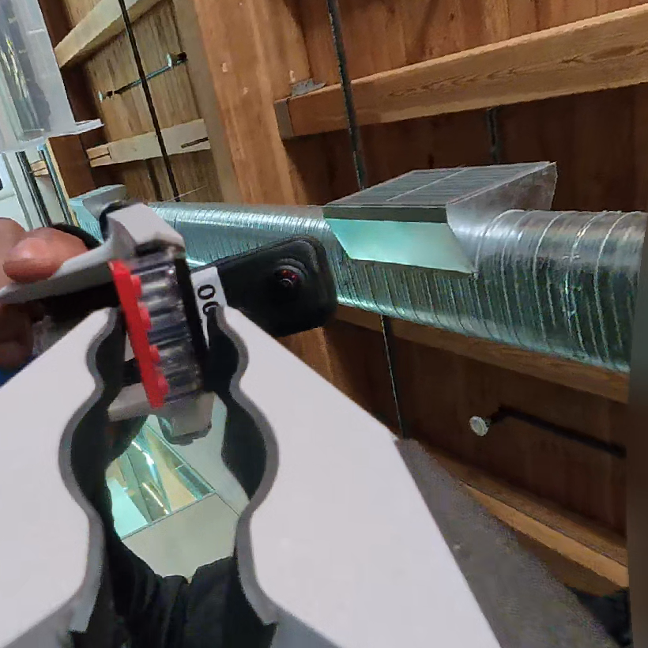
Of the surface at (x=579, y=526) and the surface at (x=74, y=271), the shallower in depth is the surface at (x=74, y=271).
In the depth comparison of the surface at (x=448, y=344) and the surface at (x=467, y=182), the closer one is the surface at (x=467, y=182).
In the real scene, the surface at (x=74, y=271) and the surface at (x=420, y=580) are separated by 15 cm, point to point.
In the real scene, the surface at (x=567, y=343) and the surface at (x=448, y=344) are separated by 146 cm, point to point.
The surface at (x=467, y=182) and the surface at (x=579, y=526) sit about 221 cm from each other.
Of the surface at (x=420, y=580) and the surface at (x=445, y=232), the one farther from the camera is the surface at (x=445, y=232).
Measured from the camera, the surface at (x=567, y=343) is 217 cm away.
